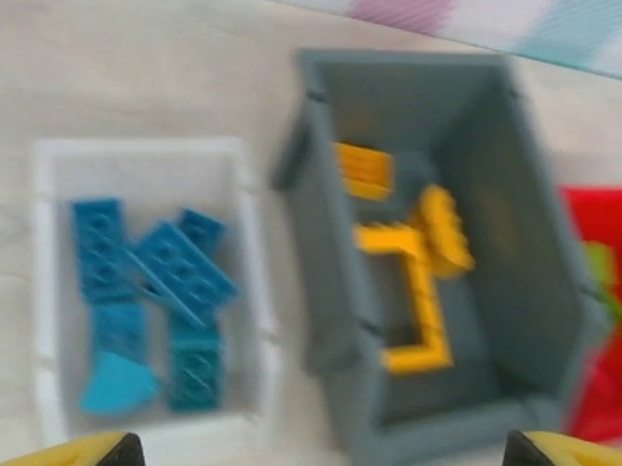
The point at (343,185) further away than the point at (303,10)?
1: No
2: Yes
1
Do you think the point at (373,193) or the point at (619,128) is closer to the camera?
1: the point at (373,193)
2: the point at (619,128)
1
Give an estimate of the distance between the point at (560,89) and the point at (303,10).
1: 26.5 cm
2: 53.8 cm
1
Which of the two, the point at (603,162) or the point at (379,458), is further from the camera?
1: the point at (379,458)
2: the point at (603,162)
2
